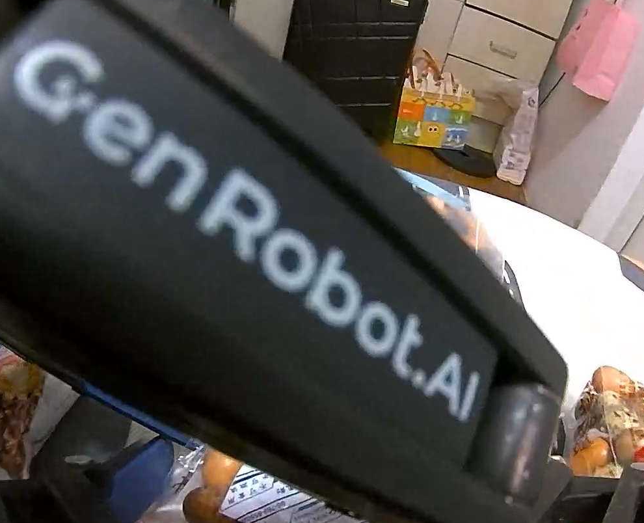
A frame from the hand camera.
Input: What is the distance between the camera and the point at x=432, y=12 (metres)?
Output: Depth: 1.40 meters.
Input: What is the distance between the camera and the point at x=91, y=488 (metres)?
Output: Depth: 0.07 meters.
Input: What is the distance between the camera and the point at x=561, y=33 (metres)?
Output: Depth: 1.38 meters.
Input: What is the distance between the camera and the point at x=641, y=481 (metres)?
Output: Depth: 0.07 meters.
Input: What is the distance between the camera and the point at x=615, y=423 (metres)?
Output: Depth: 0.16 meters.
Input: What is the distance between the camera and the point at x=424, y=36 (metres)?
Output: Depth: 1.45 meters.
Input: Could you estimate how far the point at x=481, y=161 is from the camera (metres)?
Output: It's roughly 1.57 meters from the lens.
